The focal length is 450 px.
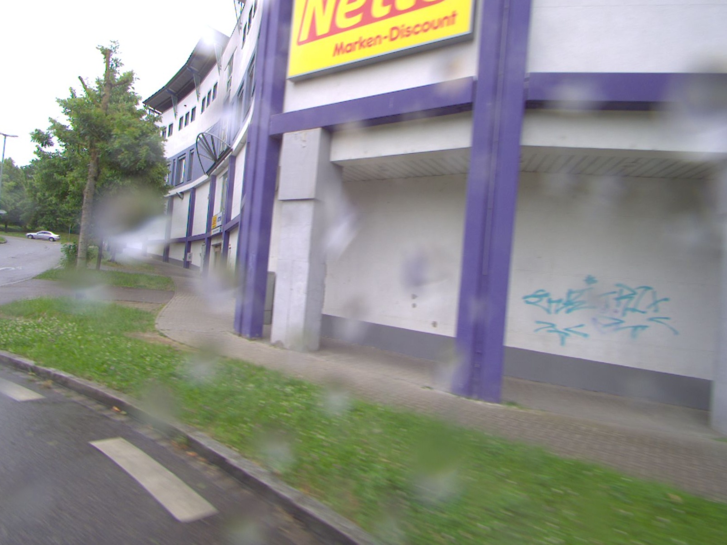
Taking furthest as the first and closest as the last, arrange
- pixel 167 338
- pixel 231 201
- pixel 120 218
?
pixel 231 201, pixel 120 218, pixel 167 338

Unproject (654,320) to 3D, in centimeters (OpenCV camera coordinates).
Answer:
(525, 84, 808)

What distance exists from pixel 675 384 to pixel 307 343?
6638mm

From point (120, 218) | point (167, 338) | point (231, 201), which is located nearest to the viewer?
point (167, 338)

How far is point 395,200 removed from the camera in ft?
32.5

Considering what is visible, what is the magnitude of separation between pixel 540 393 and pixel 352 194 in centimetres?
583

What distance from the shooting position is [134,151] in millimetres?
10541

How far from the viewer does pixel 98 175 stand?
1101cm

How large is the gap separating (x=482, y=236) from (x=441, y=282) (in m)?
2.67

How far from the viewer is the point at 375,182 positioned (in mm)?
10266

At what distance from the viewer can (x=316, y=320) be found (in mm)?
8577

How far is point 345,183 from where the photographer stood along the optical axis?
35.0ft

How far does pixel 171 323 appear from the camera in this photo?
1030cm

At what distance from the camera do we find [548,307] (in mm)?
8367

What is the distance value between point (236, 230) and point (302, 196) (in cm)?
1933

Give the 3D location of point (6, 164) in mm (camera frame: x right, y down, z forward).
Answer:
(-62853, -18302, 79047)

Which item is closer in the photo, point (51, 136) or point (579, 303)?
point (579, 303)

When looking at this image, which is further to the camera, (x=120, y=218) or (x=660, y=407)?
(x=120, y=218)

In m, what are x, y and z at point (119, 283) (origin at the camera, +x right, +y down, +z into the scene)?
(-11.85, 0.51, 21.66)

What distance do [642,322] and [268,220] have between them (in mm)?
7325

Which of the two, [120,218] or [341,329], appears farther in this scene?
[120,218]

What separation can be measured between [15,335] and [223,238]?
76.4ft

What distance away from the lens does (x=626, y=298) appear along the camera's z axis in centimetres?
818
